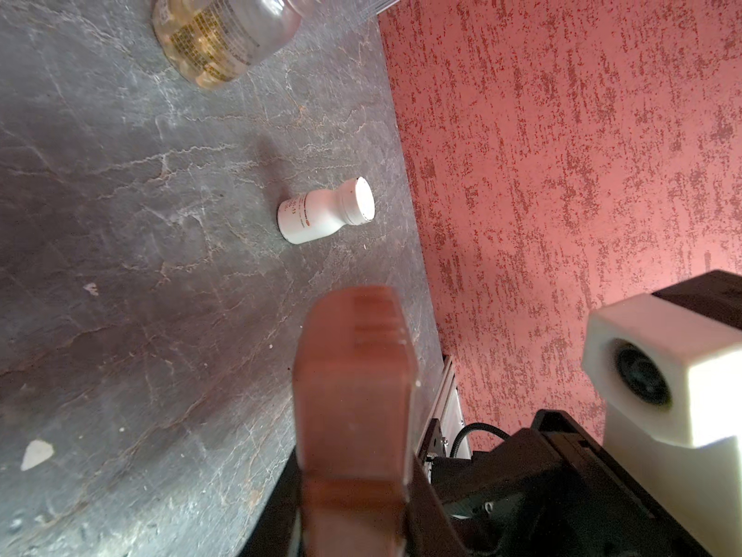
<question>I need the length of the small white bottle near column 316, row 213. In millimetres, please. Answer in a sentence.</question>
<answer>Taking its longest dimension, the small white bottle near column 316, row 213 measures about 77 mm.</answer>
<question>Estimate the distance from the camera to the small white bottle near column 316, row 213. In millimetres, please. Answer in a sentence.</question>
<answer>The picture puts the small white bottle near column 316, row 213 at a depth of 236 mm.</answer>
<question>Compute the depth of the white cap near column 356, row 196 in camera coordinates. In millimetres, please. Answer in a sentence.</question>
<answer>Looking through the camera, the white cap near column 356, row 196 is about 221 mm away.</answer>
